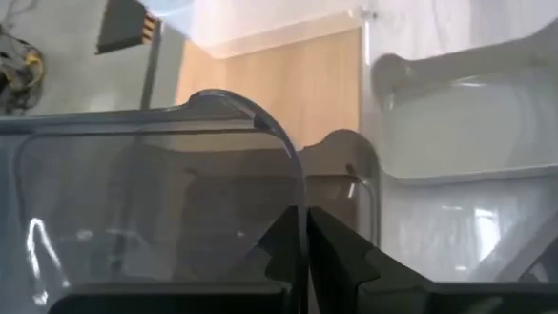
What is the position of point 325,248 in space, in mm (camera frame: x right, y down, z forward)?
(12, 23, 77)

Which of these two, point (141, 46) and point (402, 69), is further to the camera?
point (141, 46)

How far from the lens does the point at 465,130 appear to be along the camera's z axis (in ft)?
1.170

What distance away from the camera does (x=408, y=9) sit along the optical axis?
0.420 metres

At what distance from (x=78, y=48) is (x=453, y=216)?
2627 mm

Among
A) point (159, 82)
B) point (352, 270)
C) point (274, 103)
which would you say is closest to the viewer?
point (352, 270)

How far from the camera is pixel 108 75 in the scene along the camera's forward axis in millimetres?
1995

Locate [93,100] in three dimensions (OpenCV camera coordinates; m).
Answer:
(-1.206, -0.364, 1.987)

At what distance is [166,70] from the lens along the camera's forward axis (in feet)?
5.875

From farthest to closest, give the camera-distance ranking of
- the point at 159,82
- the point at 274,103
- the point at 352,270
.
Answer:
the point at 159,82 > the point at 274,103 > the point at 352,270

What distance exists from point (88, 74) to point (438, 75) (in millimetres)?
2314

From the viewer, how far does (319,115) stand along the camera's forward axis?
26.7cm

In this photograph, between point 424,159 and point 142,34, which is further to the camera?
point 142,34

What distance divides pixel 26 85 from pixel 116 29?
35.83 inches

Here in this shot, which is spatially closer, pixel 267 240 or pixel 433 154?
pixel 267 240

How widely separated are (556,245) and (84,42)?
2.693 m

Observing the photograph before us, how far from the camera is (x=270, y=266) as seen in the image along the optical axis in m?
0.063

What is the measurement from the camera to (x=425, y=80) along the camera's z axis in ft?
1.257

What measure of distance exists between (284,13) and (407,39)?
0.652 feet

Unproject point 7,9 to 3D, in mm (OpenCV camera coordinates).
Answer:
(-2457, -1335, 2784)

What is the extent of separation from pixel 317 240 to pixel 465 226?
1.042 feet

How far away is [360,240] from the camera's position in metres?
0.077

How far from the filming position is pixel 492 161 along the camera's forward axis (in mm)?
338
